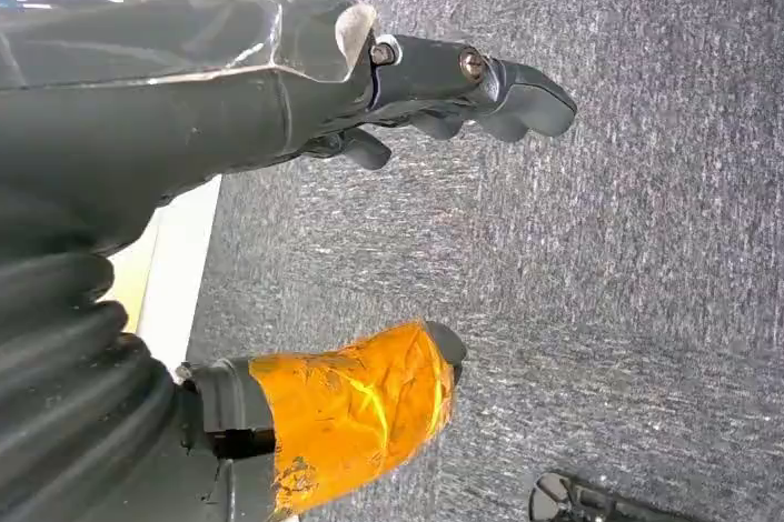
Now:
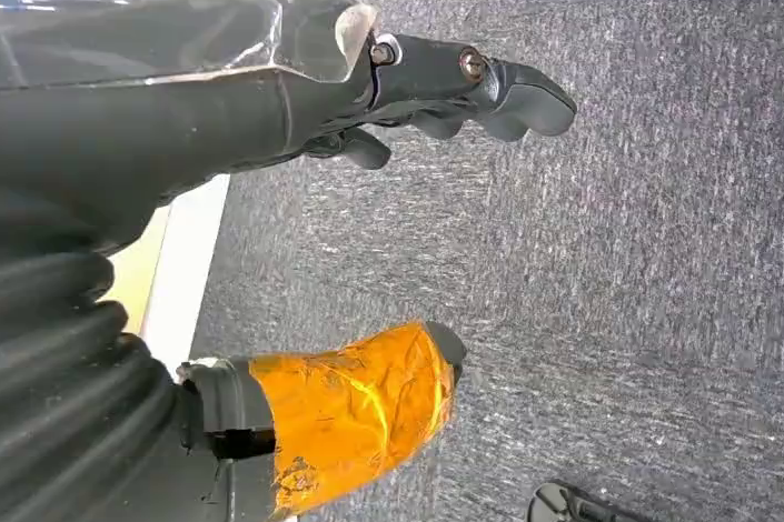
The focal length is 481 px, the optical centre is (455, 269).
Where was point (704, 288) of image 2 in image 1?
[696, 273]
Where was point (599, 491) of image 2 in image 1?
[599, 478]
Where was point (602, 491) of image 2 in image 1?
[601, 478]
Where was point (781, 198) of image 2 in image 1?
[767, 181]
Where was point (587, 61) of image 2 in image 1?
[573, 54]
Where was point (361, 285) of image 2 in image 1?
[356, 285]
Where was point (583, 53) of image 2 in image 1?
[568, 46]
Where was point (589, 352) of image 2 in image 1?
[585, 342]
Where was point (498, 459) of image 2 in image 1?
[498, 451]
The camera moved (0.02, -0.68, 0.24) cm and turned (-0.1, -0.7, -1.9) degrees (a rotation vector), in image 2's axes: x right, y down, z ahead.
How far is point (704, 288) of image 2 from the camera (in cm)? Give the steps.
Same point in image 1: (696, 273)
Lens distortion: small
Without the rotation = (696, 273) rotated by (0.1, 0.7, 1.9) degrees = (703, 280)
Disparity in y = 280 - 288 = -8 px, too small to triangulate
Estimated depth: about 40.9 cm
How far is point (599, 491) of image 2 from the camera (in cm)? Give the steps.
Same point in image 1: (599, 478)
Lens distortion: small
Without the rotation = (599, 478) rotated by (0.1, 0.7, 1.9) degrees = (598, 483)
Disparity in y = 483 - 491 = -8 px, too small to triangulate
Estimated depth: about 45.0 cm
